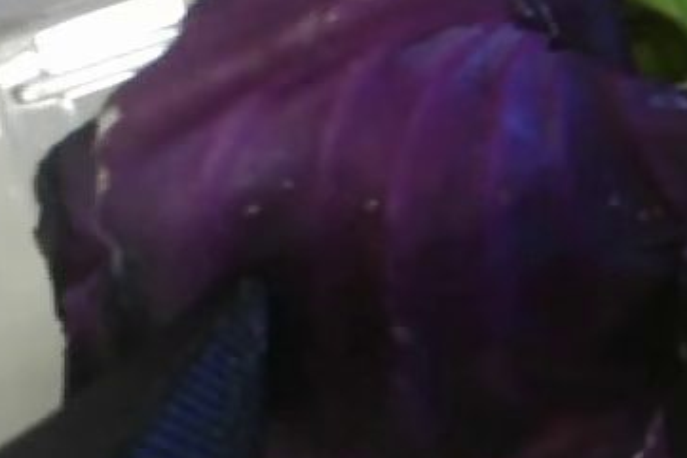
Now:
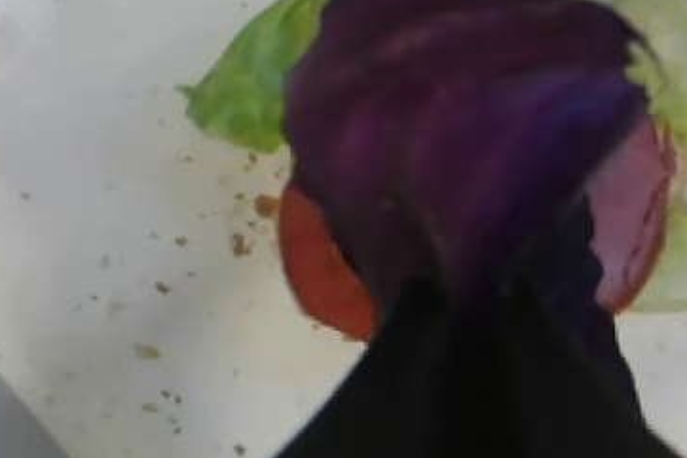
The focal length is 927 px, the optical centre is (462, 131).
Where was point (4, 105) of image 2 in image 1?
out of view
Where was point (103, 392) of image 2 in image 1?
out of view
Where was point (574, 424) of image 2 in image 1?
on the gripper
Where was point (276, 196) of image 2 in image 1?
out of view
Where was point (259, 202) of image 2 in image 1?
out of view
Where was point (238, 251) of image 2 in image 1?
out of view
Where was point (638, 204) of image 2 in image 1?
out of view
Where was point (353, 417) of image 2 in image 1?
on the gripper
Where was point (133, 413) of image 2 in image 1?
out of view
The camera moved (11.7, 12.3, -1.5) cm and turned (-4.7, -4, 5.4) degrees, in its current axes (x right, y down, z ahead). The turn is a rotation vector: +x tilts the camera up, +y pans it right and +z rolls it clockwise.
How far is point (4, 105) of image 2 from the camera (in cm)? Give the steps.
In image 1: out of view, so can't triangulate
Depth ~ 20.3 cm
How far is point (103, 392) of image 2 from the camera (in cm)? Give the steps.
In image 1: out of view, so can't triangulate
Depth ~ 22.1 cm
